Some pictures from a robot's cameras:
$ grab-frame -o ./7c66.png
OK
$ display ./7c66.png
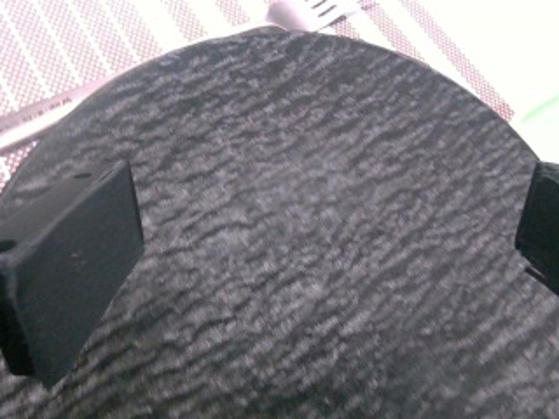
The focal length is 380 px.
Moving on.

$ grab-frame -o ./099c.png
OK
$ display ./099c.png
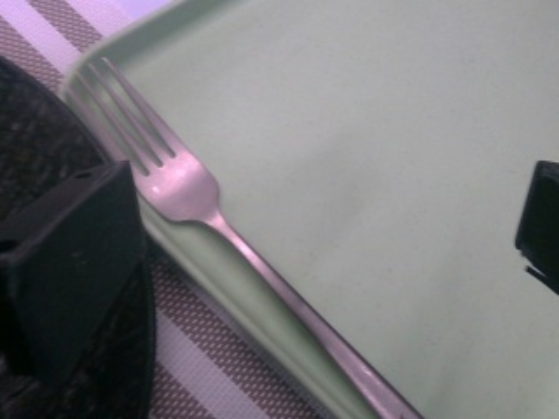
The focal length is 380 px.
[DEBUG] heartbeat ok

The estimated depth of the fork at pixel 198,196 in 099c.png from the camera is 14.3cm.
